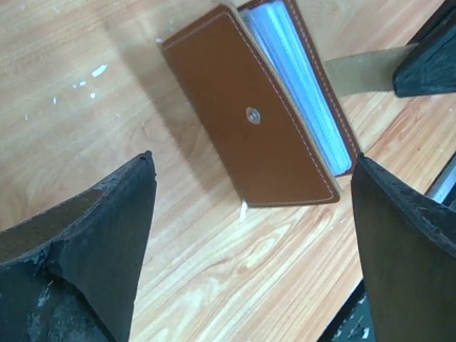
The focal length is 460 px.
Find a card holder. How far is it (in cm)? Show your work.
Position in the image: (221, 65)
Endpoints: (219, 5), (308, 204)
Size in pixels = sqrt((308 - 219)^2 + (204 - 5)^2) = 218 px
True size ≈ 10.6 cm
Distance from the camera = focal length * true size / size in pixels = 460 * 10.6 / 218 = 22.4 cm
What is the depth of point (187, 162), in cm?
25.1
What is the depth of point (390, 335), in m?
0.106
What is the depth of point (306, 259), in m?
0.292
